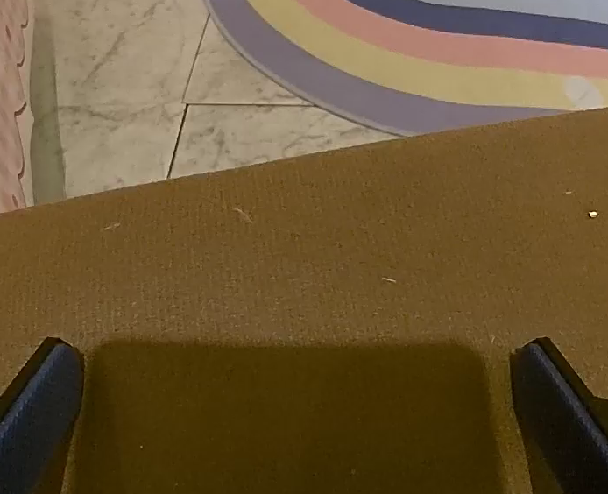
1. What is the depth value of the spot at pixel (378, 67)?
Looks like 60.3 centimetres.
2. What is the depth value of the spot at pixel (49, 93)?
Looks like 59.8 centimetres.
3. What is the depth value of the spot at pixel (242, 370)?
Looks like 11.1 centimetres.
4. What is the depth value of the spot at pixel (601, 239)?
Looks like 12.9 centimetres.
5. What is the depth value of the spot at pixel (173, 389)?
Looks like 10.9 centimetres.
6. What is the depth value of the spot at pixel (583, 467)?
Looks like 7.4 centimetres.
